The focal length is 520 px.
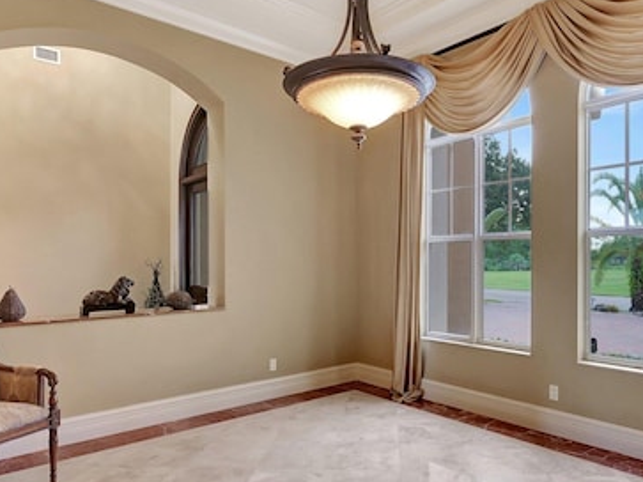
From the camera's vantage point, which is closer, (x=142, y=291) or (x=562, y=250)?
(x=562, y=250)

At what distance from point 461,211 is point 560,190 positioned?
1109mm

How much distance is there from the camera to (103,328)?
413cm

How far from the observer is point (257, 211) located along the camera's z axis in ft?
16.5

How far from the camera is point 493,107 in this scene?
4247 mm

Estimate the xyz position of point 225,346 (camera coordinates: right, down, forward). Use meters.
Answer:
(-0.87, 0.98, 4.78)

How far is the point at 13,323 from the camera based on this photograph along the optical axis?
12.5 feet

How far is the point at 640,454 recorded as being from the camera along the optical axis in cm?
327

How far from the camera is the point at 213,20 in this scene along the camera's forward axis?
4.60 m

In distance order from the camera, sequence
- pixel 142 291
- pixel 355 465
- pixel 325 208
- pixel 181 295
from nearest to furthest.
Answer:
1. pixel 355 465
2. pixel 181 295
3. pixel 325 208
4. pixel 142 291

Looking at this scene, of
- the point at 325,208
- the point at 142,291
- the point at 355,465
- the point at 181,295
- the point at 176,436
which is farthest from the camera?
the point at 142,291

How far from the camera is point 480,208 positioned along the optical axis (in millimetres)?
4634

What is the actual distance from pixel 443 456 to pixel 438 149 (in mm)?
2931

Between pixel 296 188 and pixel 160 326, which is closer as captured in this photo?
pixel 160 326

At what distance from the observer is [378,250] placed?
18.1 feet

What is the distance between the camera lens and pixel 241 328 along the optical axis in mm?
4881

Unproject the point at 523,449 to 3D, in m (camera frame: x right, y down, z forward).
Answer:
(1.44, 1.49, 3.50)

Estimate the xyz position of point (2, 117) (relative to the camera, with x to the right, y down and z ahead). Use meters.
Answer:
(-3.44, -1.32, 5.97)

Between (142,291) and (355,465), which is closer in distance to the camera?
(355,465)

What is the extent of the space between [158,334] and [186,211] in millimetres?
2754

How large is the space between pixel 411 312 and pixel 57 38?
3695mm

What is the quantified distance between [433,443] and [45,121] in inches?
216

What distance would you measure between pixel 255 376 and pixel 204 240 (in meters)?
2.29
